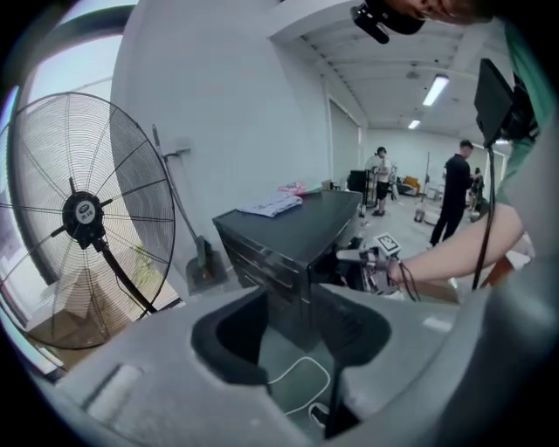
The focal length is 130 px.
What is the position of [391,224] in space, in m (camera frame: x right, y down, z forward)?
(2.186, 0.119, 2.269)

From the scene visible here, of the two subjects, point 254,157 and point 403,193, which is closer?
point 254,157

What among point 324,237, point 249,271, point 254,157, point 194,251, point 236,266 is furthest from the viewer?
point 254,157

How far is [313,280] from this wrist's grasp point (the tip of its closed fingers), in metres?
0.174

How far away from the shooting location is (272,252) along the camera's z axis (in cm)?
29.2

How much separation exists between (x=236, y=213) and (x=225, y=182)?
370 mm

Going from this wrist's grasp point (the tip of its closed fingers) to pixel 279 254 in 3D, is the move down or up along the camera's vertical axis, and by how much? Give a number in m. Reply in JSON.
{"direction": "down", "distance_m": 0.024}

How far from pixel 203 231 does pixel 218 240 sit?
0.422ft

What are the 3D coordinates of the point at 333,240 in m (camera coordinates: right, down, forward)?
(0.114, 0.051, 0.301)

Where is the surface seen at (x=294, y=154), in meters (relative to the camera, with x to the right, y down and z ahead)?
(0.097, -0.657, 1.246)

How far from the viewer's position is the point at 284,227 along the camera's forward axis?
387 millimetres

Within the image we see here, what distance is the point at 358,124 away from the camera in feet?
10.675

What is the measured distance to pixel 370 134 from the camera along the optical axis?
372.6cm

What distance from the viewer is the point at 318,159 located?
162.4cm

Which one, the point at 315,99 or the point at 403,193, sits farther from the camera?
the point at 403,193

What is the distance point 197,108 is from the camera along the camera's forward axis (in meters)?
0.526

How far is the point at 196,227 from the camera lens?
70.2 centimetres

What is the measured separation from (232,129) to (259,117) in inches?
10.64

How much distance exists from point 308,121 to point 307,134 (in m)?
0.165

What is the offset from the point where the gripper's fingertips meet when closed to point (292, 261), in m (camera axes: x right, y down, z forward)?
(0.006, 0.033, 0.149)

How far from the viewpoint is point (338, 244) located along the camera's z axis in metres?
0.332

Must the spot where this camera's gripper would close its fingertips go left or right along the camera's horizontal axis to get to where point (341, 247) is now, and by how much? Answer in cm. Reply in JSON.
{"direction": "right", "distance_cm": 15.3}

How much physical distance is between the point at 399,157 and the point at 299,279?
18.329ft

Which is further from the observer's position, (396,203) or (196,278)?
(396,203)

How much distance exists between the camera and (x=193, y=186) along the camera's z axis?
643mm

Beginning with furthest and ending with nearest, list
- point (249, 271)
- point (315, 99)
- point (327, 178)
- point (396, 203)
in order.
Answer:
point (396, 203)
point (327, 178)
point (315, 99)
point (249, 271)

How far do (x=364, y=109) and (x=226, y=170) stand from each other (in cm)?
433.5
